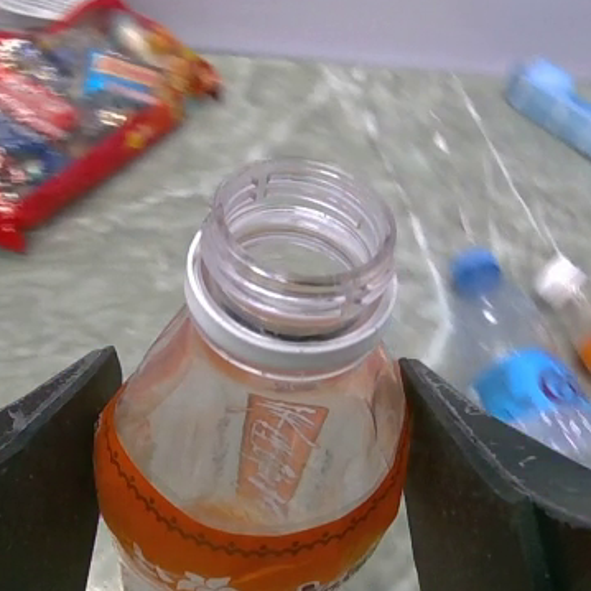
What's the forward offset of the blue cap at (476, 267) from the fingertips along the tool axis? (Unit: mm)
208 mm.

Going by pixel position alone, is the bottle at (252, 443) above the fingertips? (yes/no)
No.

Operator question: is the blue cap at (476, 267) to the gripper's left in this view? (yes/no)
No.

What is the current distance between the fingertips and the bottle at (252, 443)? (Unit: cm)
4.8 cm.

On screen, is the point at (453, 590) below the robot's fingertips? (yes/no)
Yes.

